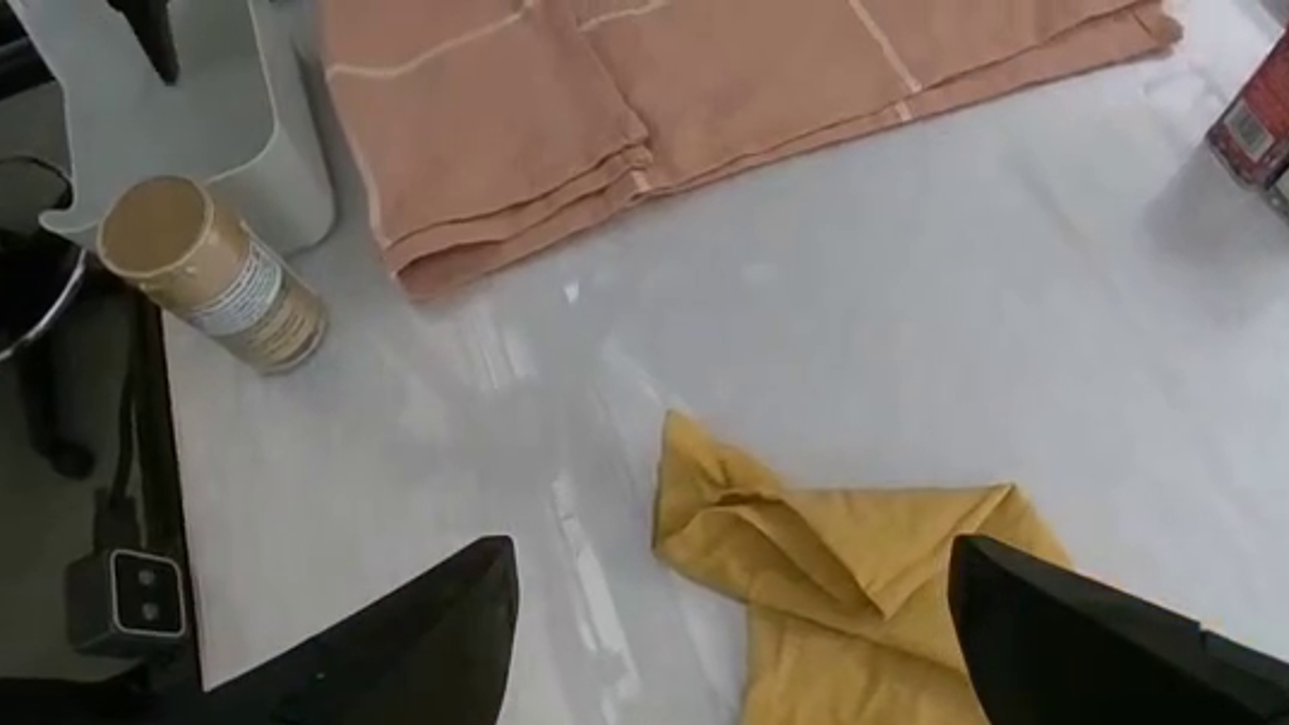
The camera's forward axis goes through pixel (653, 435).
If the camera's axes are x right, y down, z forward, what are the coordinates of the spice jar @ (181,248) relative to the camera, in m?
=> (-0.226, -0.087, 0.359)
